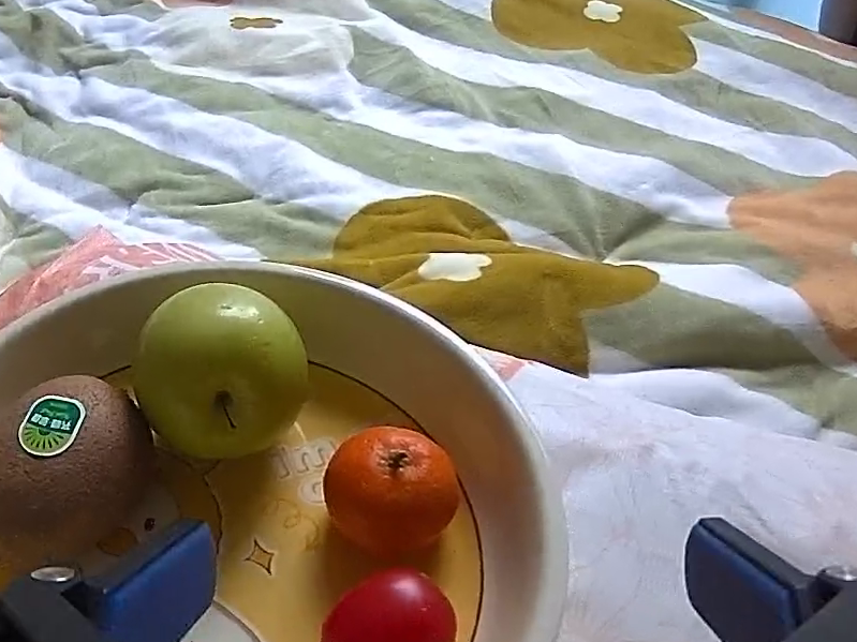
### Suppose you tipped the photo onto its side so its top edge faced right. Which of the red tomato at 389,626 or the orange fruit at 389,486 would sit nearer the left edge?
the red tomato

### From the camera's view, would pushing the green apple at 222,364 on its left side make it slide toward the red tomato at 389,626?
yes

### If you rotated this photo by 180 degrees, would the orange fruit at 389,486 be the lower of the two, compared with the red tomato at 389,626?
yes

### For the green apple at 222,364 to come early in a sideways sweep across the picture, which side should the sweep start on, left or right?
left

